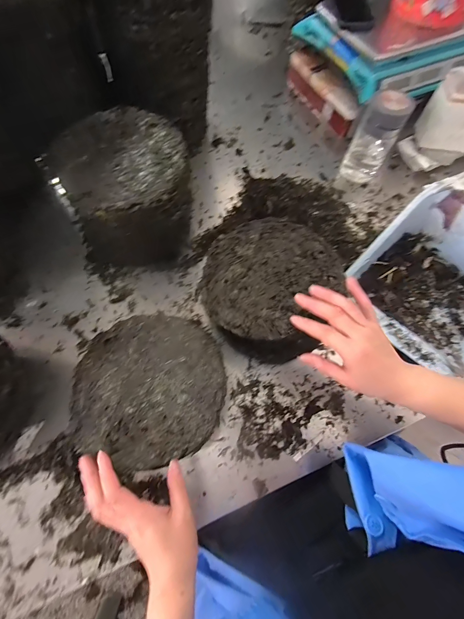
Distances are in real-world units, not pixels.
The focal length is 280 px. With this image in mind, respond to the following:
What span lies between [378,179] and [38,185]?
741 millimetres

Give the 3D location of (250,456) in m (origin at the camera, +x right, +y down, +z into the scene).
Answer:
(0.028, 0.226, 0.430)

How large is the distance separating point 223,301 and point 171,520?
0.867ft

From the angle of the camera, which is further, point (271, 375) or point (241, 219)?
point (241, 219)

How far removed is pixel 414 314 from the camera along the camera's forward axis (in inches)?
20.31

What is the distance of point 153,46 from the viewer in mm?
486

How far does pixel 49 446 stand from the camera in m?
0.43

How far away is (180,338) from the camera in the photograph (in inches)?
15.74

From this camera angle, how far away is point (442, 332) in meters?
0.51

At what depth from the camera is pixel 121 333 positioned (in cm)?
40.0

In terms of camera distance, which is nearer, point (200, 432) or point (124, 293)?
point (200, 432)

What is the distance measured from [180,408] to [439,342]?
0.46 m

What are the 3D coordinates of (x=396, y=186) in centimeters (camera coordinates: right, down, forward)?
(39.6, -29.6, 67.7)

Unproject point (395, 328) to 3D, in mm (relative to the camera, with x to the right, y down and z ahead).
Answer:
(287, 34, 495)

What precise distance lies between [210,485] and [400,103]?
732 millimetres

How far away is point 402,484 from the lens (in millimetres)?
260

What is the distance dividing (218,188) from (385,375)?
522 mm

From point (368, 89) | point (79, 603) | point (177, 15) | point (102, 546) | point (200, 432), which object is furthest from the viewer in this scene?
point (79, 603)

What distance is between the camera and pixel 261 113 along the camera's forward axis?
2.428 ft

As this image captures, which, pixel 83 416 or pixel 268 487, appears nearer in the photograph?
pixel 83 416

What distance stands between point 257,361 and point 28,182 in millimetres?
541

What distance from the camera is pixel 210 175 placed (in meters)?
0.66

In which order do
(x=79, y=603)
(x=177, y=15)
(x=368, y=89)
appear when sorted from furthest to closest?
(x=79, y=603) → (x=368, y=89) → (x=177, y=15)
